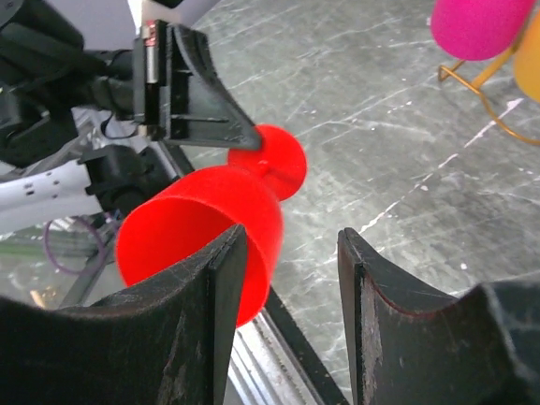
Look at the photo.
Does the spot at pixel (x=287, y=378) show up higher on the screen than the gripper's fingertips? No.
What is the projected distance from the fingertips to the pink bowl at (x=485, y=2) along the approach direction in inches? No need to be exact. I'd say 8in.
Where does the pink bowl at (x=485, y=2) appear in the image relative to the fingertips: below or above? The pink bowl at (x=485, y=2) appears above the fingertips in the image.
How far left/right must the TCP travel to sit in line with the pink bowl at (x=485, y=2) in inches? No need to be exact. Probably 6in right.
